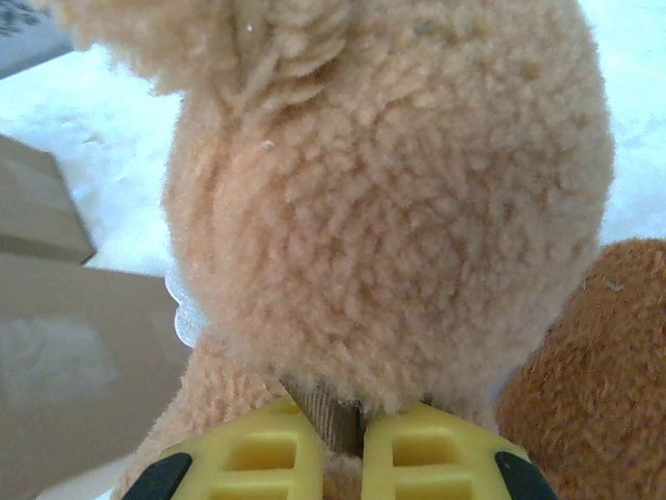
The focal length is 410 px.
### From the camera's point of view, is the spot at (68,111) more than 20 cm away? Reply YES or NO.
YES

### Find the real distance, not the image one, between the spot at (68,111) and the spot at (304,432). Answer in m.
0.495 m

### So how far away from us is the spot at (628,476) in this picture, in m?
0.177 m

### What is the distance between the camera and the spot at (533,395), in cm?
22.0 cm

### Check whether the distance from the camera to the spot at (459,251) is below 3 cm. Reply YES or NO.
NO

